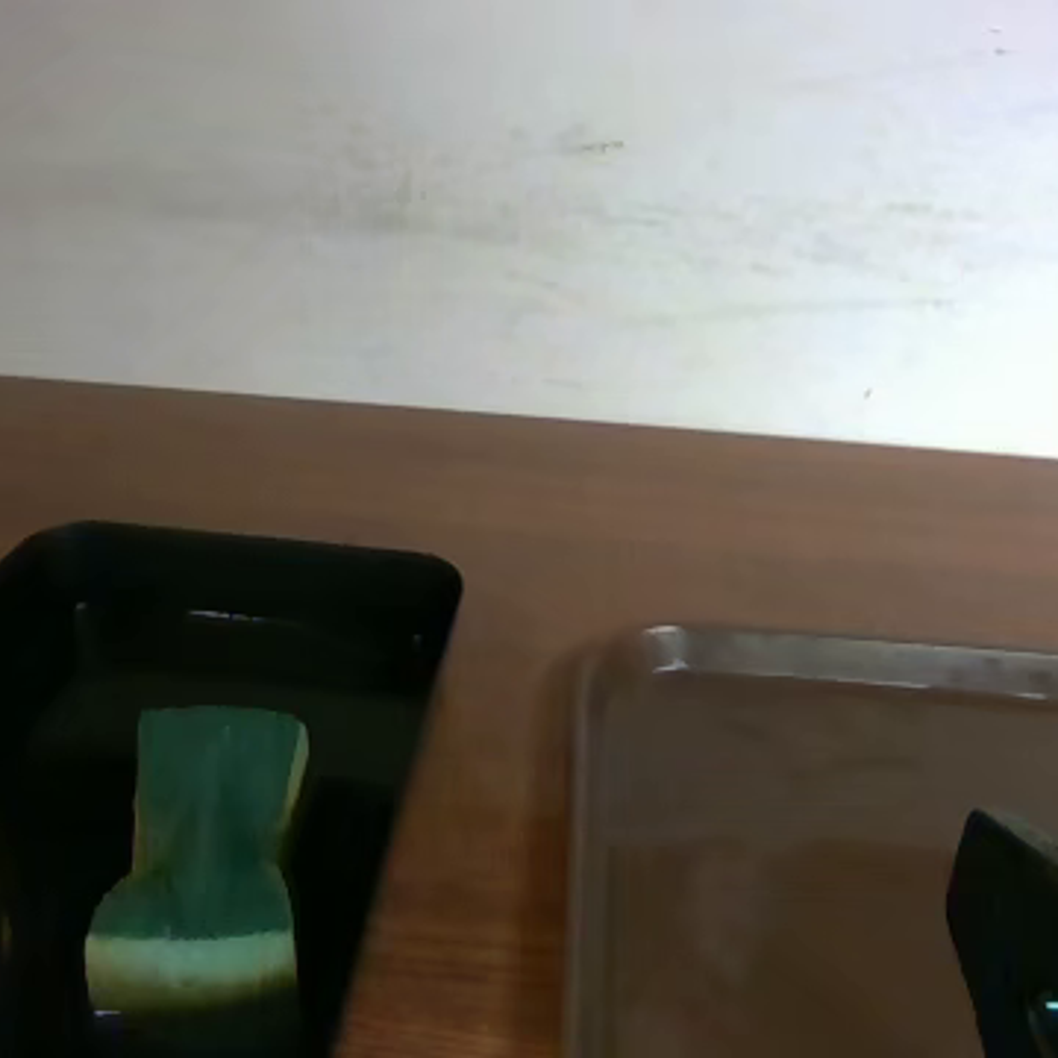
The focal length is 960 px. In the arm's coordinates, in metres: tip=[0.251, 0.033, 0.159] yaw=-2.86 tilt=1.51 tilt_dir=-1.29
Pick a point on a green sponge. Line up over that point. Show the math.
Green sponge: pixel (189, 953)
Where the gripper would land: below the image
Gap right in the image ~ -0.073 m
Gap up in the image ~ 0.093 m
Image right, in the arm's axes = (cos(yaw), sin(yaw)) = (cos(-2.86), sin(-2.86)) = (-0.961, -0.278)
Image up, in the arm's axes = (-sin(yaw), cos(yaw)) = (0.278, -0.961)
Move = gap right * image right + gap up * image up = -0.073 * (-0.961, -0.278) + 0.093 * (0.278, -0.961) = (0.096, -0.069) m
Target = tip + move = (0.251, 0.033) + (0.096, -0.069) = (0.347, -0.036) m
Distance to move = sqrt(0.096**2 + (-0.069)**2) = 0.118 m
Lined up to begin with (within 0.02 m)? 0.118 >= 0.02, so no
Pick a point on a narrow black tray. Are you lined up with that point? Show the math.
Narrow black tray: pixel (130, 618)
Where the gripper would land: below the image
Gap right in the image ~ -0.151 m
Gap up in the image ~ 0.273 m
Image right, in the arm's axes = (cos(yaw), sin(yaw)) = (cos(-2.86), sin(-2.86)) = (-0.961, -0.278)
Image up, in the arm's axes = (-sin(yaw), cos(yaw)) = (0.278, -0.961)
Move = gap right * image right + gap up * image up = -0.151 * (-0.961, -0.278) + 0.273 * (0.278, -0.961) = (0.221, -0.220) m
Target = tip + move = (0.251, 0.033) + (0.221, -0.220) = (0.472, -0.187) m
Distance to move = sqrt(0.221**2 + (-0.220)**2) = 0.312 m
Lined up (within 0.02 m)? 0.312 >= 0.02, so no
